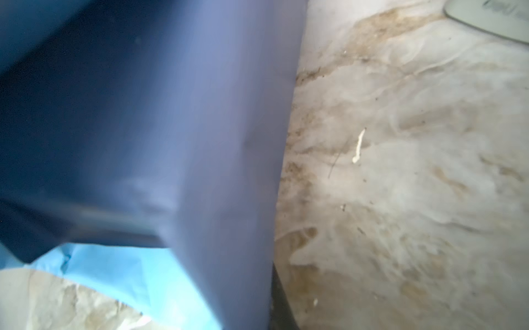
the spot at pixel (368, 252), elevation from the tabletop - 0 centimetres
